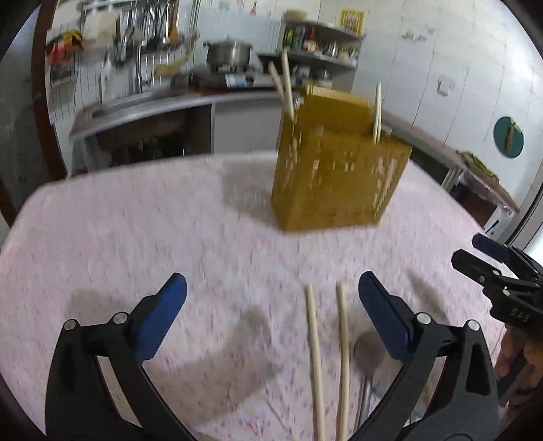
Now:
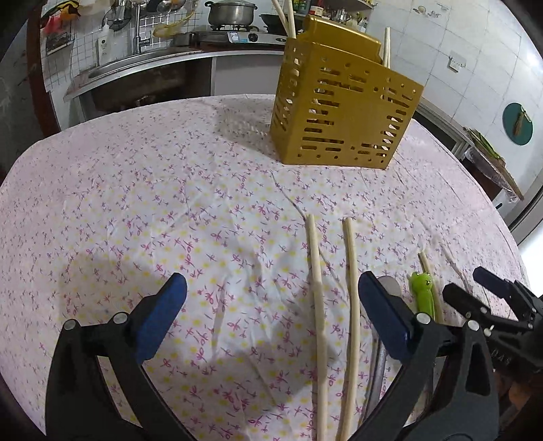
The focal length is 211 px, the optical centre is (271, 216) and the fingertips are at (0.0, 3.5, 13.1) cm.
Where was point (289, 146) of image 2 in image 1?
[290, 217]
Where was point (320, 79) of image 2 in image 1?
[317, 159]
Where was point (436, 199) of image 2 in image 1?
[424, 246]
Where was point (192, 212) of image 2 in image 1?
[212, 287]
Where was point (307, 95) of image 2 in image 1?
[305, 175]
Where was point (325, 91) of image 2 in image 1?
[321, 169]
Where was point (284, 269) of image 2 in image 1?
[288, 330]
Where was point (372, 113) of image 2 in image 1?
[364, 182]
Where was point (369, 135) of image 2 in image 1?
[361, 200]
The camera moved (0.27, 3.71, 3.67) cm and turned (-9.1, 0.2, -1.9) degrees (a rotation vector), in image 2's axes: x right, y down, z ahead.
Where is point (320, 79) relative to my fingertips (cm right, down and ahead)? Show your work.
In image 1: (317, 159)
Lens distortion: too large to triangulate
Estimated depth ≈ 15.0 cm
Right of the camera ≈ 4.3 cm
Down from the camera ≈ -11.8 cm
From the fingertips = (right, down, depth) - fingertips = (4.3, -11.8, 15.0) - (0.0, 3.5, 13.1) = (4.3, -15.3, 1.9) cm
Between the fingers? no
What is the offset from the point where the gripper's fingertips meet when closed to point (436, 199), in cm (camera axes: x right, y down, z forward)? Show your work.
In image 1: (424, 246)
Lens distortion: too large to triangulate
Estimated depth ≈ 23.4 cm
Right of the camera ≈ 23.9 cm
Down from the camera ≈ -2.4 cm
From the fingertips = (right, down, depth) - fingertips = (23.9, -2.4, 23.4) - (0.0, 3.5, 13.1) = (23.9, -5.9, 10.3) cm
Between the fingers? no
